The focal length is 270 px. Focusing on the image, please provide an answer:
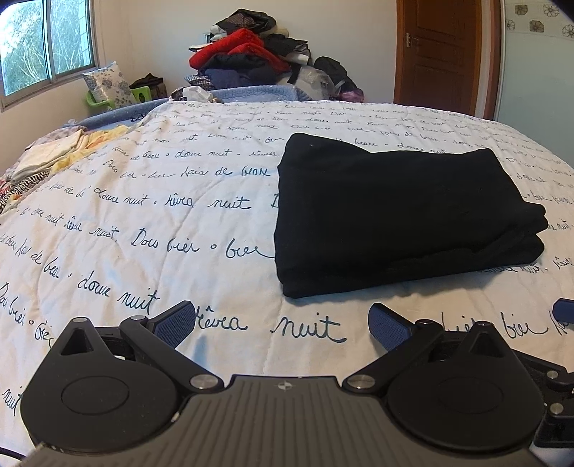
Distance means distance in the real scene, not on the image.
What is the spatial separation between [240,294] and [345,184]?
0.487 ft

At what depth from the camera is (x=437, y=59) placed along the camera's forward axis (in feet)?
5.638

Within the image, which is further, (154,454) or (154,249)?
(154,249)

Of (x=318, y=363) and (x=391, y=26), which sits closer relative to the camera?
(x=318, y=363)

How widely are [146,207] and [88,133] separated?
935 mm

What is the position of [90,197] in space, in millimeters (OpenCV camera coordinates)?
(-257, -57, 284)

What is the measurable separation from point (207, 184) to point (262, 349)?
0.222 metres

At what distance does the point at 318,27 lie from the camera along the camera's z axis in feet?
5.914

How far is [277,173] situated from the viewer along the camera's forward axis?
0.323m

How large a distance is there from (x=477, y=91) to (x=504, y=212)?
106.40 inches

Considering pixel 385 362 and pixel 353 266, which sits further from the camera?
pixel 353 266

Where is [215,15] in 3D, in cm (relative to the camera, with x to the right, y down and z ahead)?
(-62.7, -205.3, 173.7)

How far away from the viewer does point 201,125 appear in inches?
20.91

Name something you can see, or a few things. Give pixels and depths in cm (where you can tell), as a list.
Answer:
- bed (151, 223): 25.1 cm
- brown door (438, 54): 168.9 cm
- pants (402, 216)
- blue blanket (251, 94): 95.8 cm

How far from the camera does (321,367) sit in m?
0.140

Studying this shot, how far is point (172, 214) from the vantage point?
10.28 inches

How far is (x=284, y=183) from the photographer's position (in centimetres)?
27.5

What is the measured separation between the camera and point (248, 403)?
0.175 ft
